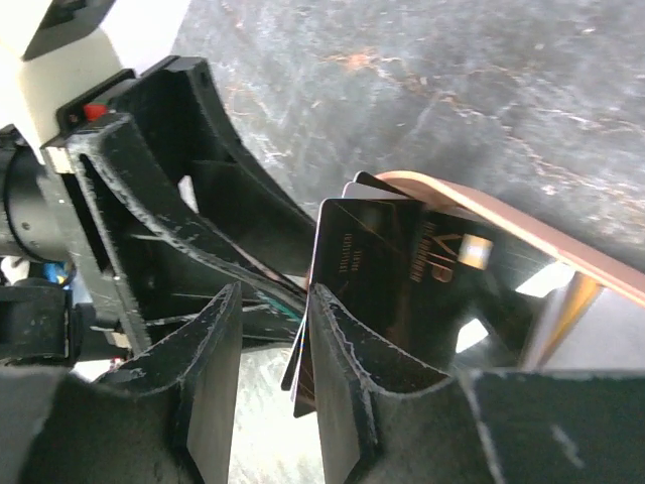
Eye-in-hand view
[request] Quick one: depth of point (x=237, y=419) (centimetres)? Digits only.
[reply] 31.4
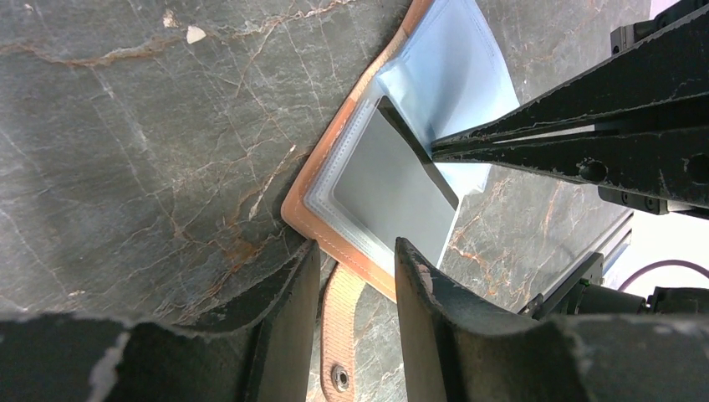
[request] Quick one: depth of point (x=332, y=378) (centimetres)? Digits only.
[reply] 16.3
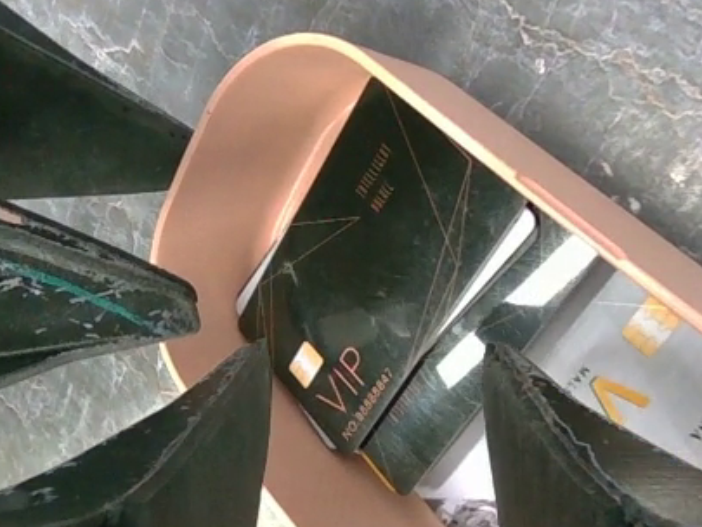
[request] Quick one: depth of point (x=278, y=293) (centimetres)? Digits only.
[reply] 21.0
